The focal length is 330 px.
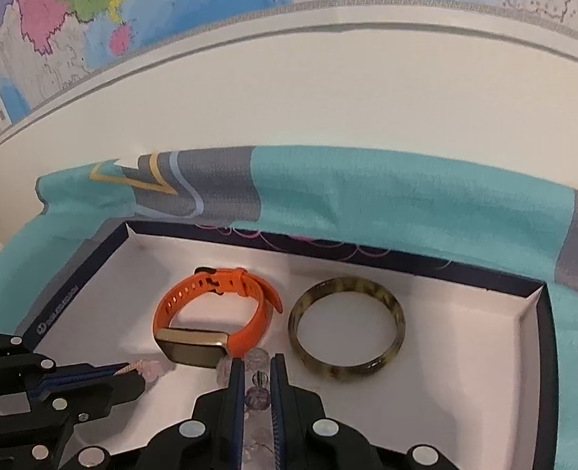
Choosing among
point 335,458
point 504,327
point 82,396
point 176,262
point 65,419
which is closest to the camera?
point 335,458

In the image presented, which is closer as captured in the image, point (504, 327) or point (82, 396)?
point (82, 396)

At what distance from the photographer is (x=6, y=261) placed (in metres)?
0.318

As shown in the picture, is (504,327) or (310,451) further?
(504,327)

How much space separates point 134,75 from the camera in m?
0.265

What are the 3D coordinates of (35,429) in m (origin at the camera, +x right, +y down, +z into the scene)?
(-0.098, 0.071, 0.079)

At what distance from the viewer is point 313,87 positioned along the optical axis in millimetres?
222

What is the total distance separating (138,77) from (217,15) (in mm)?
111

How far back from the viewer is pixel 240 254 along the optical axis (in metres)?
0.209

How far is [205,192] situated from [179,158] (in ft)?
0.142

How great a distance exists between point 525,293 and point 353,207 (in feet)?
0.459

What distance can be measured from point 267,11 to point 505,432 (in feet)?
0.936

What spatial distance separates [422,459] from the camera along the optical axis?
5.9 centimetres

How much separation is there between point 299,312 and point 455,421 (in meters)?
0.100

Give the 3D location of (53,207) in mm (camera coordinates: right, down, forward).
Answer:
(-369, -59, 415)

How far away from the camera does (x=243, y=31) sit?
0.683 ft

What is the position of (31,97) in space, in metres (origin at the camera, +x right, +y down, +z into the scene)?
(-0.362, -0.225, 0.333)

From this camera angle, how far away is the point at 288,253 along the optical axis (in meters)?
0.194

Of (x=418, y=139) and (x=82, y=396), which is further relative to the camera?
(x=418, y=139)

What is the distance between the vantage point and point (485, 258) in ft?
0.684

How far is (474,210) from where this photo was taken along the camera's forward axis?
20.1cm

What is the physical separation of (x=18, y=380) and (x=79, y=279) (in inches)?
4.41

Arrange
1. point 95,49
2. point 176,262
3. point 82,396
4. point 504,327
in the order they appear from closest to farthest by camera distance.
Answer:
point 82,396 < point 504,327 < point 176,262 < point 95,49
